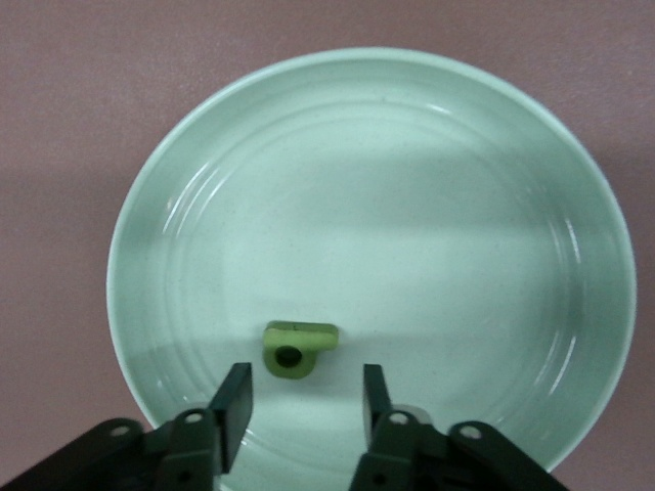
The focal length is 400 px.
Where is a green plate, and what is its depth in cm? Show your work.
Pixel: (409, 204)
Edges: (107, 292), (629, 243)
Apparent size = sqrt((629 - 107)^2 + (292 - 243)^2) = 524 px
Real size ≈ 19.2 cm
Depth = focal length * real size / apparent size = 400 * 19.2 / 524 = 14.7 cm
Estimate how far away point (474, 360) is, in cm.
17.7
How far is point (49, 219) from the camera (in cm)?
17.6
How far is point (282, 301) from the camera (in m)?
0.17
